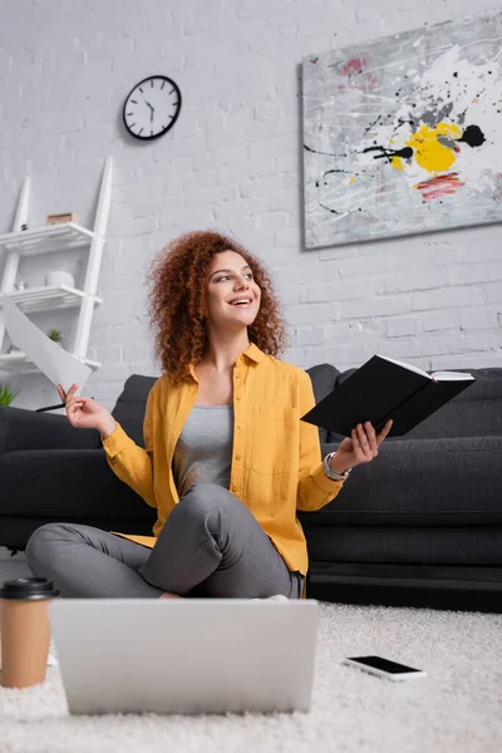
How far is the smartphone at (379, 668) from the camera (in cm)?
117.8
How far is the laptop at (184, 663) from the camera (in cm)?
83.2
